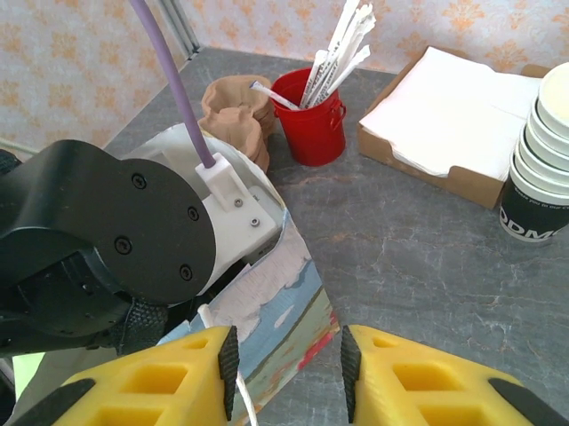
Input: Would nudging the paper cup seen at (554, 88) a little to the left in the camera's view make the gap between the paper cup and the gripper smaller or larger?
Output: smaller
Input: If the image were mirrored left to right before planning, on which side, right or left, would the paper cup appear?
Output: left
